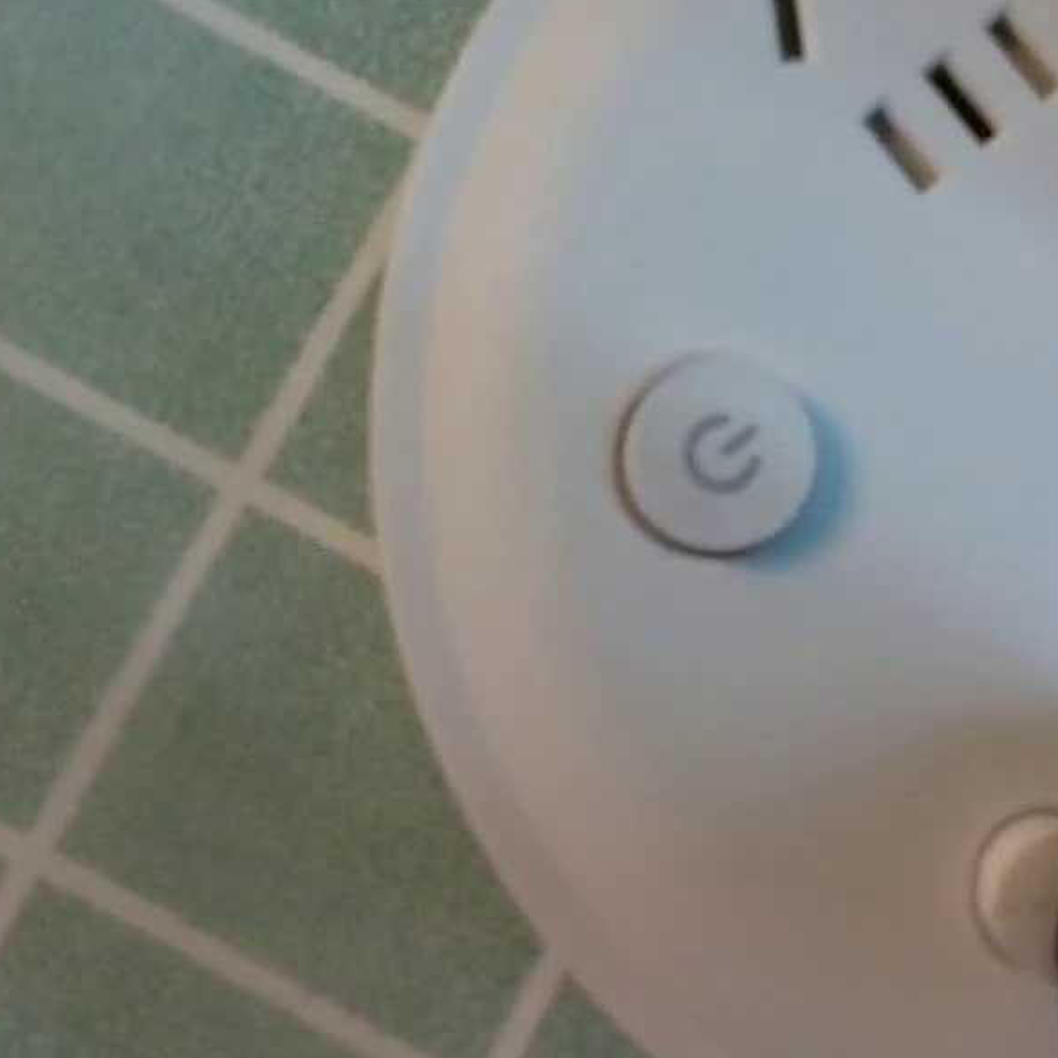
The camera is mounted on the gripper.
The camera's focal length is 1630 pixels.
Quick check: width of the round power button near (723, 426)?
0.6 inches
